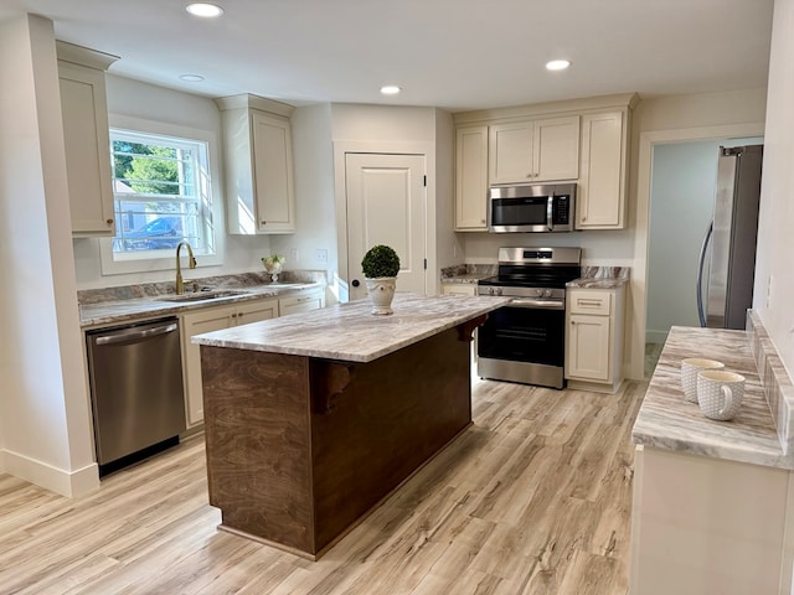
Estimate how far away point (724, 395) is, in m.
1.32
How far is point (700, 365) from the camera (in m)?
1.50
